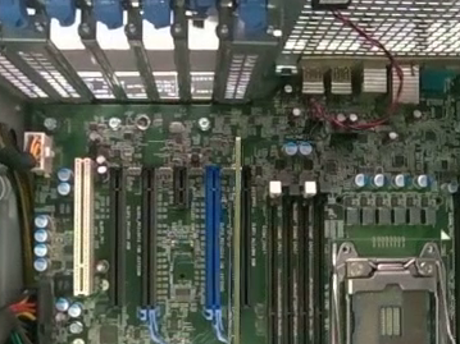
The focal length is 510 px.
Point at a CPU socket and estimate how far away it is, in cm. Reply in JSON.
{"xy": [392, 335], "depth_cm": 32.7}
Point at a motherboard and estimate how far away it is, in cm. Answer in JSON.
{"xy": [272, 244], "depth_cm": 32.8}
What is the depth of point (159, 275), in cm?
32.7
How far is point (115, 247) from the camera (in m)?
0.321
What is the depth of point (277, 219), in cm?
33.0
